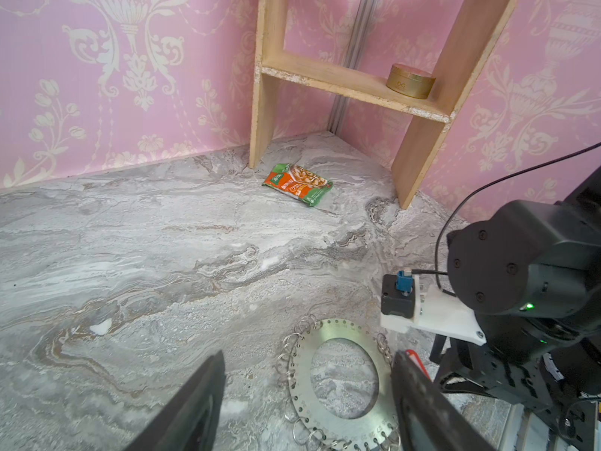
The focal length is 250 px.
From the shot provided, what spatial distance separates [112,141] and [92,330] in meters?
0.369

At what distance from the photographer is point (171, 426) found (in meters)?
0.065

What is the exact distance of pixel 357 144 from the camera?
2.892ft

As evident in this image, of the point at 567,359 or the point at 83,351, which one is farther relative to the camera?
the point at 567,359

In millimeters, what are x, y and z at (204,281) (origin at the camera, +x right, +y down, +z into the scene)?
(-141, 77, 378)

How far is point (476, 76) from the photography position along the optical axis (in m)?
0.429

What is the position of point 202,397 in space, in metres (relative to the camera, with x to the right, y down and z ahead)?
(-0.030, 0.049, 0.079)

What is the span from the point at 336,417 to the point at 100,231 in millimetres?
423

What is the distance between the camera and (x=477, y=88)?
59.0cm

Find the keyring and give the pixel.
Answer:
(302,375)

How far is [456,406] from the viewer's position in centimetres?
31.7

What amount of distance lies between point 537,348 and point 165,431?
26.6 centimetres

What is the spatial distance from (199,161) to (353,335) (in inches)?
19.18

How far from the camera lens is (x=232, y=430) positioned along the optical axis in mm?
263

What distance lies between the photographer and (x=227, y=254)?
0.421 metres

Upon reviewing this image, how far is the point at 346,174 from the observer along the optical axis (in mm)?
689

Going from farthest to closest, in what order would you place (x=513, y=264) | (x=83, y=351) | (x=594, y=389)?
(x=594, y=389), (x=83, y=351), (x=513, y=264)

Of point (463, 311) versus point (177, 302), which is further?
point (177, 302)
